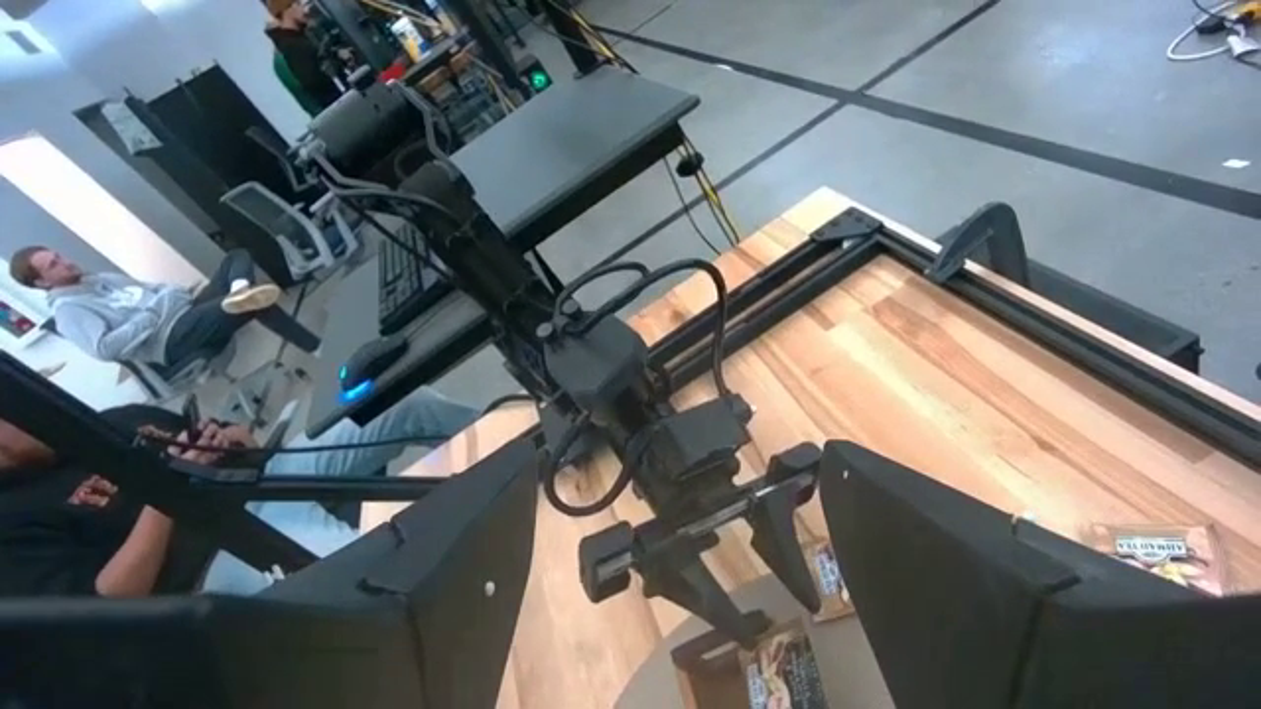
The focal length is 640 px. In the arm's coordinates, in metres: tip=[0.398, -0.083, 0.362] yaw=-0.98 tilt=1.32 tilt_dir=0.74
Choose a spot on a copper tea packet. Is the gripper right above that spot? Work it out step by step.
Copper tea packet: pixel (1175, 550)
Going straight down, the gripper lands: below the image
Error right in the image ≈ 0.158 m
Error up in the image ≈ 0.155 m
Image right, in the arm's axes = (cos(yaw), sin(yaw)) = (cos(-0.98), sin(-0.98)) = (0.557, -0.830)
Image up, in the arm's axes = (-sin(yaw), cos(yaw)) = (0.830, 0.557)
Move = error right × image right + error up × image up = 0.158 × (0.557, -0.830) + 0.155 × (0.830, 0.557) = (0.217, -0.045) m
Target = tip + move = (0.398, -0.083) + (0.217, -0.045) = (0.615, -0.128) m
Length of the move = √(0.217² + (-0.045)²) = 0.222 m
Lined up (within 0.02 m)? 0.222 ≥ 0.02, so no
